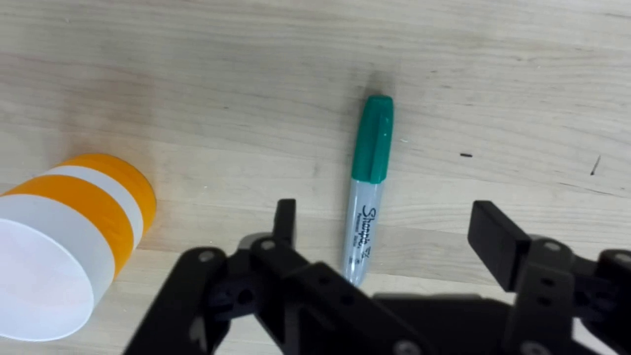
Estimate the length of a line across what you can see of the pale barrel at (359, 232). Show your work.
Actual size ≈ 2.1 cm
Edge pixels: (346, 231), (375, 235)
Size in the image = √((375 − 346)² + (235 − 231)²) = 29 px
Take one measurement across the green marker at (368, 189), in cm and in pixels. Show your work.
Actual size ≈ 2.0 cm
Edge pixels: (350, 187), (381, 192)
Size in the image = √((381 − 350)² + (192 − 187)²) = 31 px
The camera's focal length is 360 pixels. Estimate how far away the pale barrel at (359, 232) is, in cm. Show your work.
Distance from the camera = focal length × actual size / size in the image = 360 × 2.1 / 29 = 26.1 cm
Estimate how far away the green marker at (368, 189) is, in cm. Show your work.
Distance from the camera = focal length × actual size / size in the image = 360 × 2.0 / 31 = 23.2 cm
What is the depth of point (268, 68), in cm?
20.9
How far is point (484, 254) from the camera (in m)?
0.148
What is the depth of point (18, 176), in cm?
23.6
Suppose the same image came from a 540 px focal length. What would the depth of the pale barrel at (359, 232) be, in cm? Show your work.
Distance from the camera = focal length × actual size / size in the image = 540 × 2.1 / 29 = 39.1 cm
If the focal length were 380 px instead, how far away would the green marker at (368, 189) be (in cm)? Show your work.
Distance from the camera = focal length × actual size / size in the image = 380 × 2.0 / 31 = 24.5 cm
